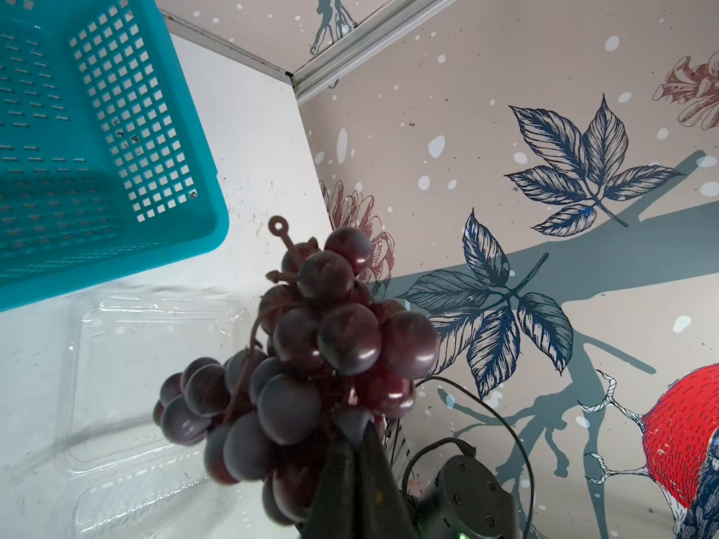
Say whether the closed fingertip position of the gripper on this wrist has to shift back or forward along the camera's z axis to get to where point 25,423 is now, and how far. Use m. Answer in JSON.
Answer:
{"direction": "forward", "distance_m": 0.124}

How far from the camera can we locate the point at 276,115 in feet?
1.742

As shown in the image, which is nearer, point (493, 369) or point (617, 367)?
point (617, 367)

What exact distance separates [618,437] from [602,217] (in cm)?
32.6

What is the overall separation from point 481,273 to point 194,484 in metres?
0.485

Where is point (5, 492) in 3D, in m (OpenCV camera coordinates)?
(-0.245, 0.145, 0.207)

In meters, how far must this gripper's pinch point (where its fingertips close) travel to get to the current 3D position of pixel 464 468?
0.231

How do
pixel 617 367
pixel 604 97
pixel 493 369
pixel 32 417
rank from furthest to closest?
pixel 493 369 → pixel 617 367 → pixel 604 97 → pixel 32 417

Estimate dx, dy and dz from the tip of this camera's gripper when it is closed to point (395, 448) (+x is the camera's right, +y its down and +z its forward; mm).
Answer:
(79, 313, 568)

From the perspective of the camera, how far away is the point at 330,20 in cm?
51.7

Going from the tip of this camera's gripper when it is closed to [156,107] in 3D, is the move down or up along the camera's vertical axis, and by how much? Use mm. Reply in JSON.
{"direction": "up", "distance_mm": 185}

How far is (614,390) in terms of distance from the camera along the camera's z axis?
47.2 centimetres

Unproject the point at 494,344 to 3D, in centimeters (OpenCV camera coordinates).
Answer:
(24.1, 12.4, 54.8)

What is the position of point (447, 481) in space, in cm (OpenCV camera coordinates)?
(7.3, 16.6, 25.9)

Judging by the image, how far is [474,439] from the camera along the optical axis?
612 mm

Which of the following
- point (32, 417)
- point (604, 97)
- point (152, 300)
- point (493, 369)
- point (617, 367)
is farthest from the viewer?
point (493, 369)

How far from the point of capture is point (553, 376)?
0.510 m

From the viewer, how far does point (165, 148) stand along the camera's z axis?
11.01 inches

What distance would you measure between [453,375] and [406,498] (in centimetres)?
32.4

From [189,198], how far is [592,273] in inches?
20.96

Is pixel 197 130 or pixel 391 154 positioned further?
pixel 391 154

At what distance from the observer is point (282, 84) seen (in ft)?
1.851

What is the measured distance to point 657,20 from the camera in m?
0.380

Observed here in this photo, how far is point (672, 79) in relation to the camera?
379mm

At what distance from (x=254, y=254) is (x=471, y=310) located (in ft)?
1.269

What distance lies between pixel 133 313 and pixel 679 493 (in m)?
0.775

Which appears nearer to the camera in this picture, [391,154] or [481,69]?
[481,69]
